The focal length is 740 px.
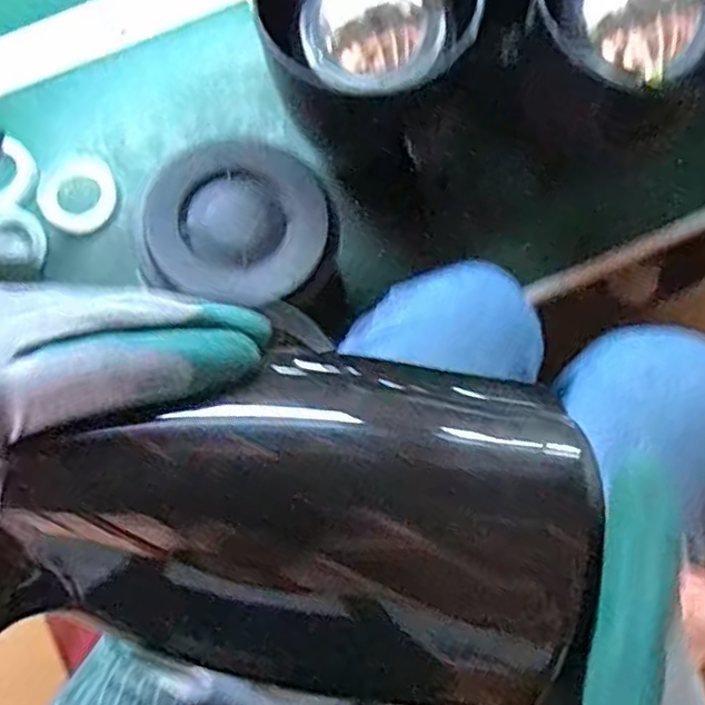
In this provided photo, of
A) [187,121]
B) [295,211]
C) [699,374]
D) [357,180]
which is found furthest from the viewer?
[187,121]

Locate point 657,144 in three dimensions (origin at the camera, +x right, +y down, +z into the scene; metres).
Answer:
(0.230, -0.157, 0.558)

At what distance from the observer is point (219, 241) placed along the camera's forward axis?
0.444 meters

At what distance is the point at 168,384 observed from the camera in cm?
23.5

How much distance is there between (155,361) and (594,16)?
1.167 feet

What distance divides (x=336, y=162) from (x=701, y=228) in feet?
0.933

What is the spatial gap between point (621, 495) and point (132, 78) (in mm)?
524

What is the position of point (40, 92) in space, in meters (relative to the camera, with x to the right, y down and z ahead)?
(-0.251, -0.209, 0.596)

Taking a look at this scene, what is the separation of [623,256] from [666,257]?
34 mm

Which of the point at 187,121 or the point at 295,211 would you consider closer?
the point at 295,211

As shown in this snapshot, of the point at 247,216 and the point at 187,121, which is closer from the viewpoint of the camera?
the point at 247,216

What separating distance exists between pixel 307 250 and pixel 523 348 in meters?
0.140

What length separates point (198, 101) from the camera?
600 mm

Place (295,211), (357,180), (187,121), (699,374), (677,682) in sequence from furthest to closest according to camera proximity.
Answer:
(187,121) > (357,180) > (295,211) > (699,374) > (677,682)

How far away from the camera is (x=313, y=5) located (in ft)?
1.432

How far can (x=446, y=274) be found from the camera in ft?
1.496

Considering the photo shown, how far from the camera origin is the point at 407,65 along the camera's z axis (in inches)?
17.48

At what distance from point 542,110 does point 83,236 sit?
0.361 metres

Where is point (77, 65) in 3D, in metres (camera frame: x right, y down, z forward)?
(-0.225, -0.235, 0.606)

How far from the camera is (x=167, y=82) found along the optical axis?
60.3 centimetres

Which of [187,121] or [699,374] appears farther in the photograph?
[187,121]

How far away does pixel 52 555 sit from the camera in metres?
0.241

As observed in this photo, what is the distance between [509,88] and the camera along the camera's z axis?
52.4 cm
